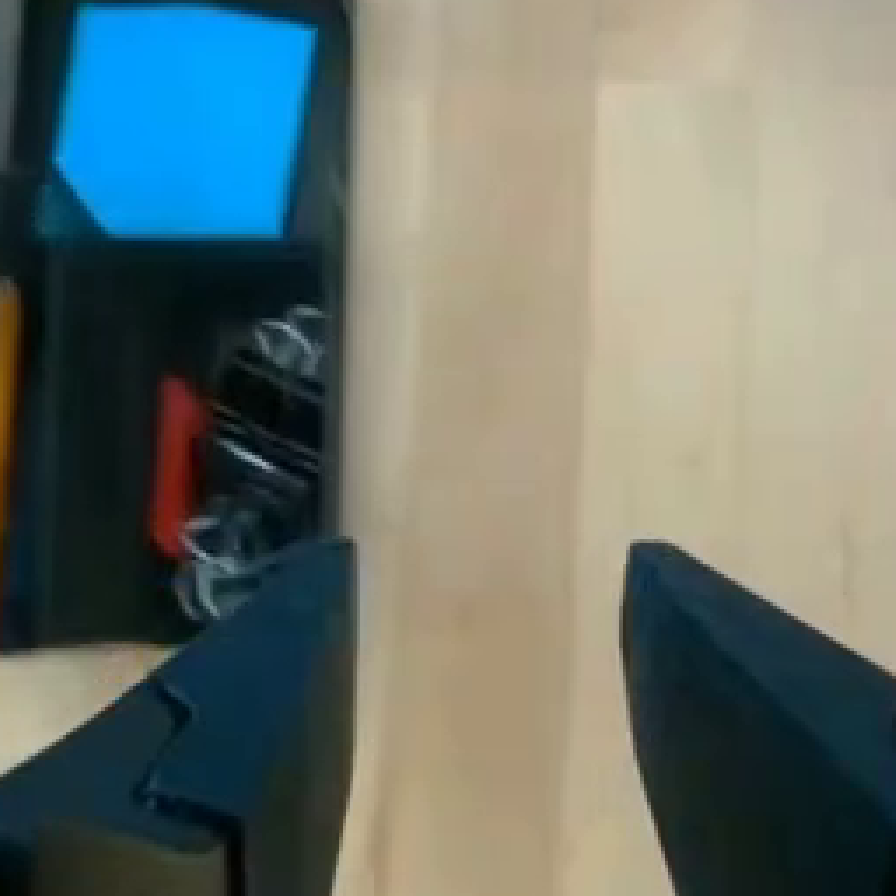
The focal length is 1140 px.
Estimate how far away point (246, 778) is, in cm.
6.1
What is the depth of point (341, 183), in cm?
33.5
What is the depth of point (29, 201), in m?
0.26
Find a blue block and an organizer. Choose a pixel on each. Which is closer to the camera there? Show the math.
Blue block: at (187, 113), depth ≈ 33.4 cm
Organizer: at (68, 351), depth ≈ 27.6 cm
Depths: 27.6 < 33.4
Answer: organizer
